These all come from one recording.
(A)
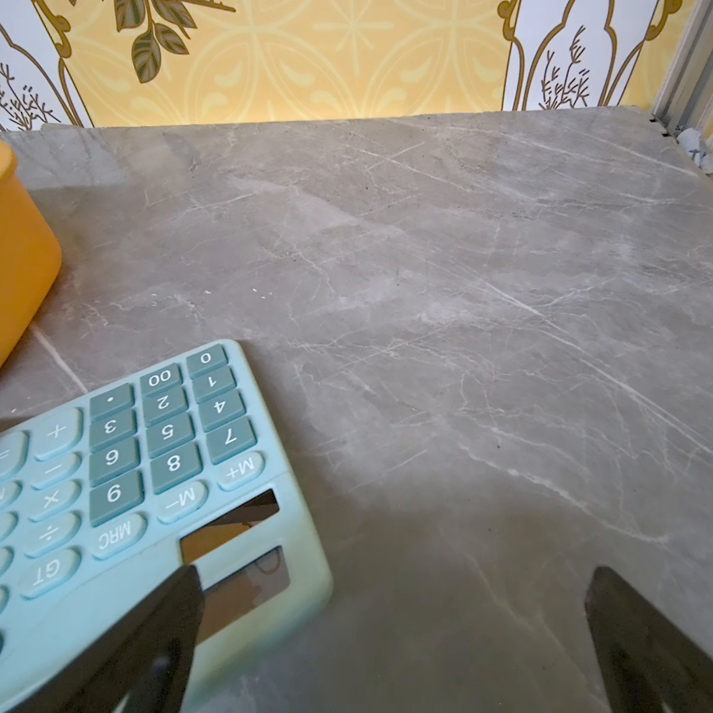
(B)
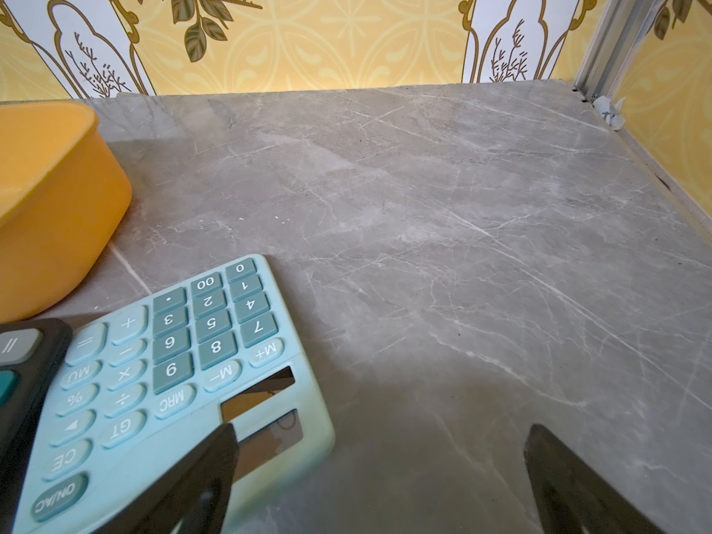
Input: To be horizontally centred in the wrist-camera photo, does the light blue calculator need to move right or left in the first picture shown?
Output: Right.
